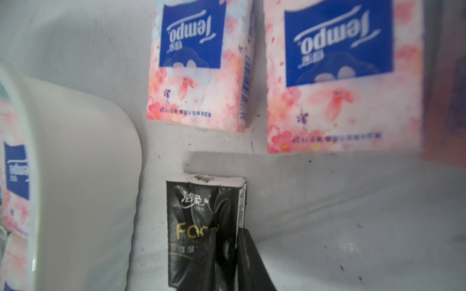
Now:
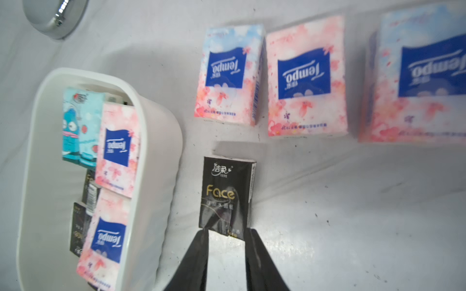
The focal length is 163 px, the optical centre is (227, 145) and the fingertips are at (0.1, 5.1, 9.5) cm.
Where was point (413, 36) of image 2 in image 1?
out of view
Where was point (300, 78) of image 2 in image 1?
[329, 45]
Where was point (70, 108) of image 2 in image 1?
out of view
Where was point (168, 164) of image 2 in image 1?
[119, 187]
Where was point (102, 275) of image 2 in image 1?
out of view
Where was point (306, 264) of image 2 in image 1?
out of view
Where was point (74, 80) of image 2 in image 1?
out of view
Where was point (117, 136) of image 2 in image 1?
[19, 155]
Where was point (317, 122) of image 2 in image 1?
[362, 131]
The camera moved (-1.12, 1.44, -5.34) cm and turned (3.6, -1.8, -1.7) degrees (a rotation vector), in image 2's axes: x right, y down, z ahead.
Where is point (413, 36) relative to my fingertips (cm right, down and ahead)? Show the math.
Match in image 1: out of view, so can't triangulate
Depth by eye ≈ 9.1 cm
Right of the camera ≈ 10.4 cm
Down from the camera ≈ -5.7 cm
From the fingertips = (right, down, depth) - fingertips = (10.4, -5.7, 9.1) - (0.1, 5.1, 9.5) = (10.3, -10.8, -0.4) cm
Would closing now pinch that exact spot? no
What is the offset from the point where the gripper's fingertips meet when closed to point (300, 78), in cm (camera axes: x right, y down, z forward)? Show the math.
Match in image 1: (329, 45)
Lens distortion: small
With the camera's turn undone = (329, 45) rotated by (-3.6, 1.8, 1.7) degrees = (335, 60)
Parallax in x = 335 - 300 = 35 px
Pixels from centre = 335 - 227 = 108 px
Depth = (focal length × move right - pixels from centre × move ahead) / parallax = (163 × (-1.12) - 108 × (-5.34)) / 35 = (-182.56 - (-576.72)) / 35 = 394.16 / 35 = 11.3 cm
Right of the camera ≈ 5.0 cm
Down from the camera ≈ -4.3 cm
From the fingertips = (right, down, depth) - fingertips = (5.0, -4.3, 11.3) - (0.1, 5.1, 9.5) = (4.9, -9.4, 1.8) cm
Would closing now pinch that exact spot? no
